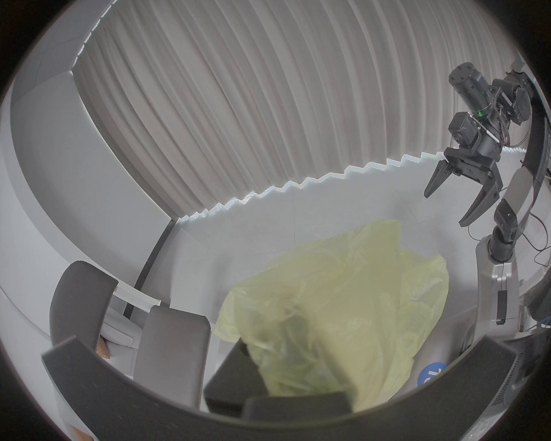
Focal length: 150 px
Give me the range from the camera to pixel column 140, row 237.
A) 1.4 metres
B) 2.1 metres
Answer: A
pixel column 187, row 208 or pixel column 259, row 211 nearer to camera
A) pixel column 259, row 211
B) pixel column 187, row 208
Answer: A
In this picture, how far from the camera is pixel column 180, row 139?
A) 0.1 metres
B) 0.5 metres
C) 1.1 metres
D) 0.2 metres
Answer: C
